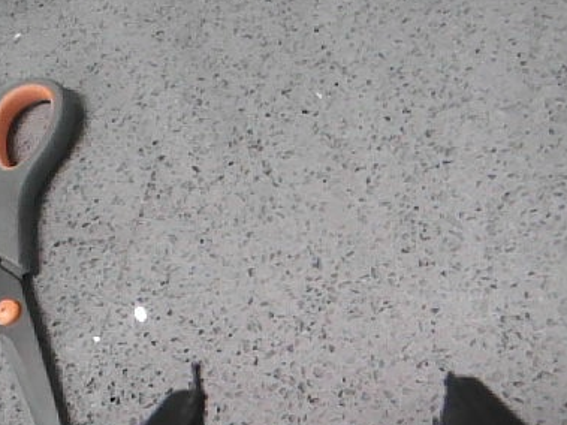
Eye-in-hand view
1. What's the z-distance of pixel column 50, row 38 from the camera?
It's roughly 14.3in from the lens.
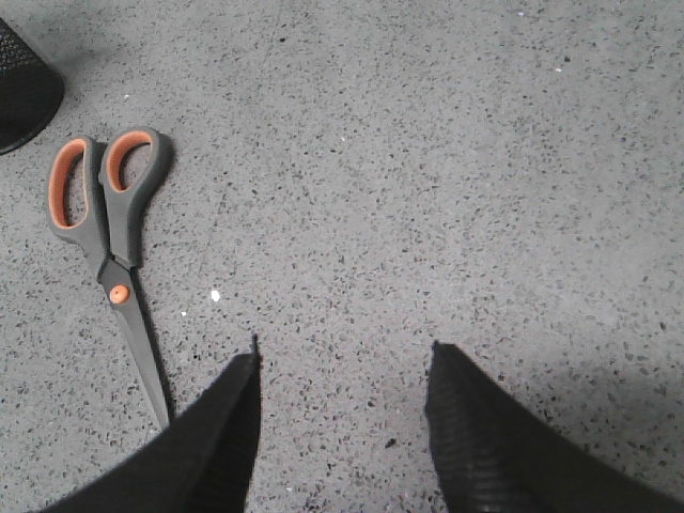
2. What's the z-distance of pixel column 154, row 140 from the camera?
It's roughly 12.4in from the lens.
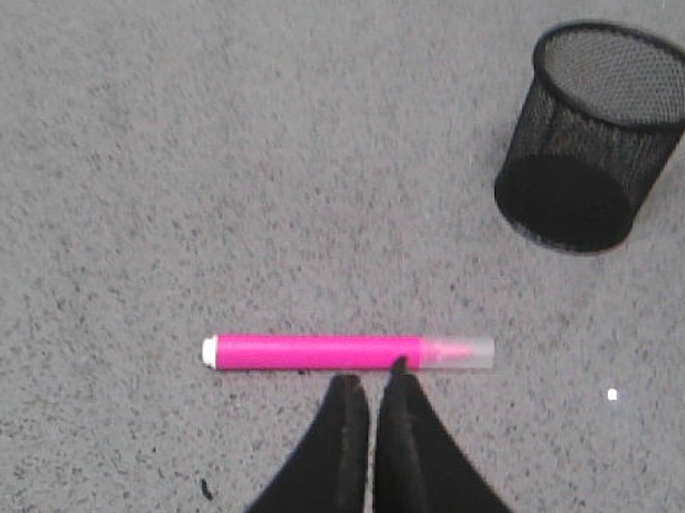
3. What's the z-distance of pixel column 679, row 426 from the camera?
It's roughly 13.1in from the lens.
